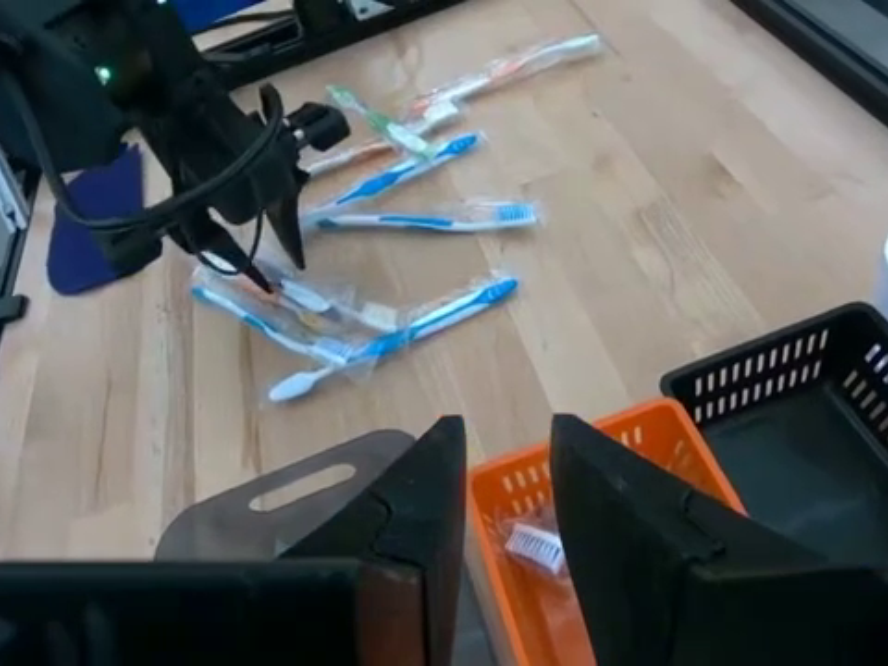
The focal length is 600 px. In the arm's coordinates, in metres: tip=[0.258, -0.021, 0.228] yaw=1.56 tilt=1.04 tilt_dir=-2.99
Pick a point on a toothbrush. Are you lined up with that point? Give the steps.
Toothbrush: pixel (533, 542)
Spot straight below the gripper: (591, 655)
Error right in the image ≈ -0.019 m
Error up in the image ≈ 0.045 m
Image right, in the arm's axes = (cos(yaw), sin(yaw)) = (cos(1.56), sin(1.56)) = (0.011, 1.000)
Image up, in the arm's axes = (-sin(yaw), cos(yaw)) = (-1.000, 0.011)
Move = error right * image right + error up * image up = -0.019 * (0.011, 1.000) + 0.045 * (-1.000, 0.011) = (-0.045, -0.019) m
Goal = tip + move = (0.258, -0.021) + (-0.045, -0.019) = (0.213, -0.040) m
Distance to move = sqrt((-0.045)^2 + (-0.019)^2) = 0.049 m
Lined up (within 0.02 m)? 0.049 >= 0.02, so no
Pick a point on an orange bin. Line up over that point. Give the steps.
Orange bin: pixel (548, 618)
Spot straight below the gripper: (591, 655)
Error right in the image ≈ -0.018 m
Error up in the image ≈ 0.017 m
Image right, in the arm's axes = (cos(yaw), sin(yaw)) = (cos(1.56), sin(1.56)) = (0.011, 1.000)
Image up, in the arm's axes = (-sin(yaw), cos(yaw)) = (-1.000, 0.011)
Move = error right * image right + error up * image up = -0.018 * (0.011, 1.000) + 0.017 * (-1.000, 0.011) = (-0.017, -0.018) m
Goal = tip + move = (0.258, -0.021) + (-0.017, -0.018) = (0.241, -0.039) m
Distance to move = sqrt((-0.017)^2 + (-0.018)^2) = 0.025 m
Lined up already (within 0.02 m)? 0.025 >= 0.02, so no
